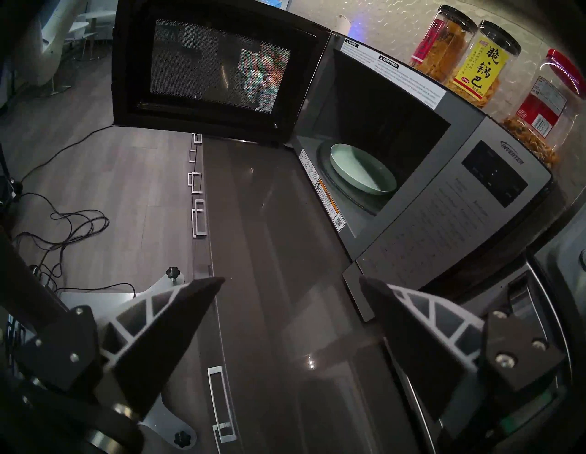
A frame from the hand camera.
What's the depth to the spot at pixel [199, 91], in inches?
17.8 inches
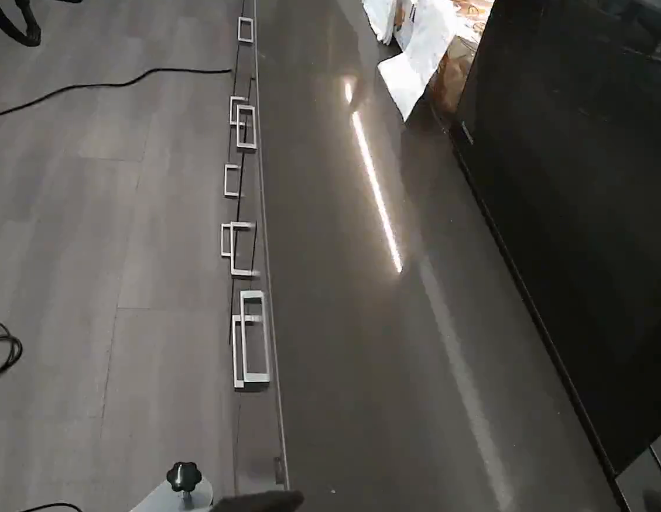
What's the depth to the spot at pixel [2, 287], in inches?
59.5 inches
